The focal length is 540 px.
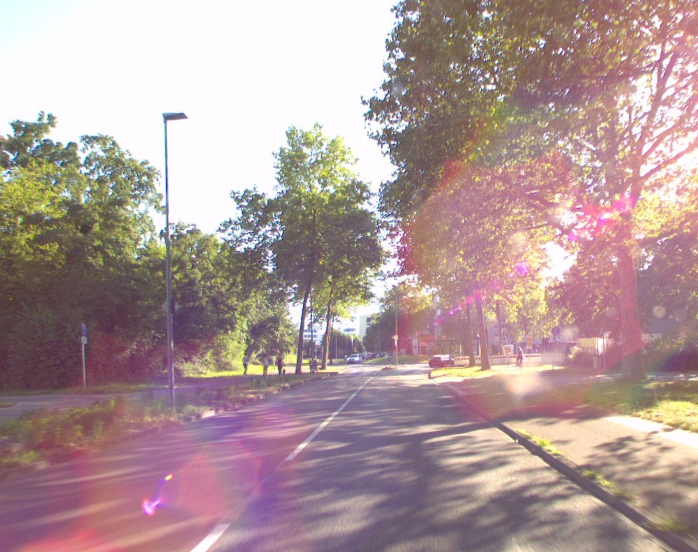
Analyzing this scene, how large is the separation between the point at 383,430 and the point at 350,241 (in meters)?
26.0

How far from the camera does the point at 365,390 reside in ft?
72.4

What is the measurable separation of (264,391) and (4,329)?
15.3 metres

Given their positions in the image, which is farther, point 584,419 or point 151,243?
point 151,243

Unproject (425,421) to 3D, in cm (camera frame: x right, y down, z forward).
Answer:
(174, 324, 1171)

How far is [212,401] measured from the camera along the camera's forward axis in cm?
1637

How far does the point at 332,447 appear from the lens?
8.30 meters

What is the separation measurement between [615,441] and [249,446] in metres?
5.97

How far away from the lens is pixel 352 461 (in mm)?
7194

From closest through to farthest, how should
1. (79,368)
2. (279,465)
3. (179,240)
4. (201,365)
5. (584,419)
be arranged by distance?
(279,465) < (584,419) < (79,368) < (201,365) < (179,240)

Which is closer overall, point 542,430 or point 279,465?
point 279,465

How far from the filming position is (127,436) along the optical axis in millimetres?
10565

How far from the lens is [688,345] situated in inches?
1110

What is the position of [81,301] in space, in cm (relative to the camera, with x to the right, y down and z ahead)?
(-1494, 156, 3164)

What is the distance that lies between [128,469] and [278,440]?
2726 mm

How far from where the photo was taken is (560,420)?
10740 mm

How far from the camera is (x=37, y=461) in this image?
26.3 feet

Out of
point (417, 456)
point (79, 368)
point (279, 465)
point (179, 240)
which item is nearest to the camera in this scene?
point (279, 465)

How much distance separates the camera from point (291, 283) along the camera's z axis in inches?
1582

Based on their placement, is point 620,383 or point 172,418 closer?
point 172,418

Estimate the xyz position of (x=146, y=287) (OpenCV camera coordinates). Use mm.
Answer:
(-14075, 978, 39171)

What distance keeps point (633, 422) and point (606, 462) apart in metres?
4.19

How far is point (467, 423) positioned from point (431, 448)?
345 cm
